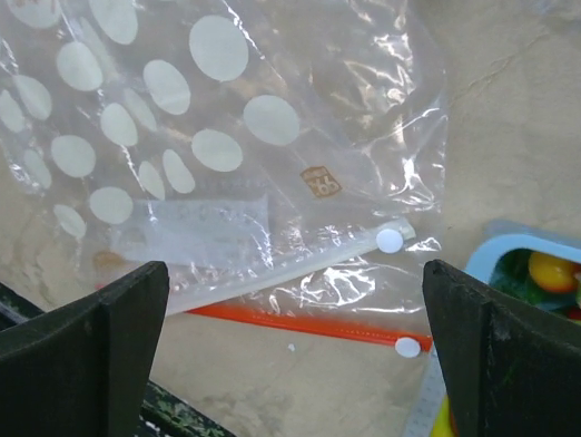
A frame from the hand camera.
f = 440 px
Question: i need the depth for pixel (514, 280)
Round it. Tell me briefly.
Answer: 23 cm, roughly.

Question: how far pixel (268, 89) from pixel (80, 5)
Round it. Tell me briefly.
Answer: Looks like 11 cm.

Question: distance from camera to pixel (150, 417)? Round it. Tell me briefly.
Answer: Looks like 38 cm.

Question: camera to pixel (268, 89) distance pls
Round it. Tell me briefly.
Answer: I'd say 21 cm.

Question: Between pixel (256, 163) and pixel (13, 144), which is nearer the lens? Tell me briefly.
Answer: Pixel (256, 163), it seems.

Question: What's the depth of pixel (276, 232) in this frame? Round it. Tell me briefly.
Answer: It's about 30 cm away.

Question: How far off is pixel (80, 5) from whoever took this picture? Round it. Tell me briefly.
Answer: 23 cm from the camera.

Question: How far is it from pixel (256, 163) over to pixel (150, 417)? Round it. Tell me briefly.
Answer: It comes to 26 cm.

